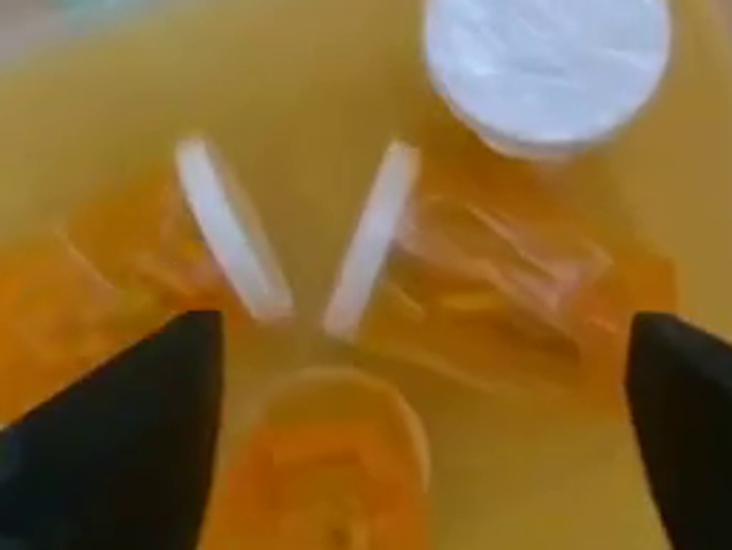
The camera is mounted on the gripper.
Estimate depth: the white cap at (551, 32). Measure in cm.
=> 17.0 cm.
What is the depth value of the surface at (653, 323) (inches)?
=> 4.2 in.
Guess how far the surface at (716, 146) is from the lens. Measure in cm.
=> 23.3 cm.
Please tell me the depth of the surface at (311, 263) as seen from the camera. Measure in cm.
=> 23.0 cm.
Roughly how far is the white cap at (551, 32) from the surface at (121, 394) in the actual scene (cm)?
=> 11.8 cm.
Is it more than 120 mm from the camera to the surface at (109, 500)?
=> No.
